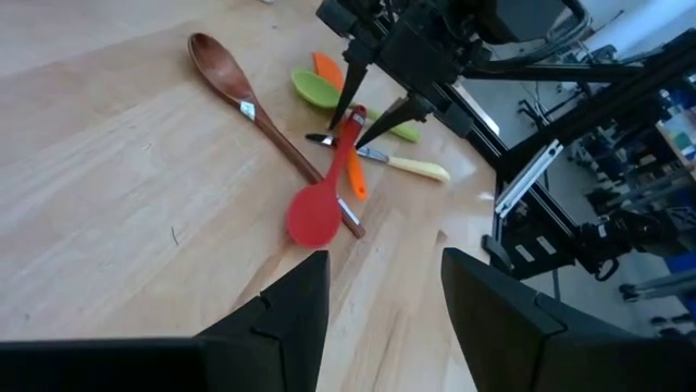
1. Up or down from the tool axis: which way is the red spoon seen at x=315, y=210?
Down.
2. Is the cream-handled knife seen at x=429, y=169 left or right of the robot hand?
Right.
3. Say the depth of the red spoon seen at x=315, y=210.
28.1 cm.
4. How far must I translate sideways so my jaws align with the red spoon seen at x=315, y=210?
Left: 3.9 cm.
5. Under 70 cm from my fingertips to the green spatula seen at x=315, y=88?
Yes.
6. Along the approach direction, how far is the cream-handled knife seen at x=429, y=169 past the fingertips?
33.0 cm.
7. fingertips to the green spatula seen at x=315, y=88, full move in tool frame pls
Left: 4.8 cm, up: 3.9 cm, forward: 28.9 cm.
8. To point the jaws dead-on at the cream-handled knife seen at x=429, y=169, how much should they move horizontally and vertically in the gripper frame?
Right: 8.6 cm, down: 5.9 cm.
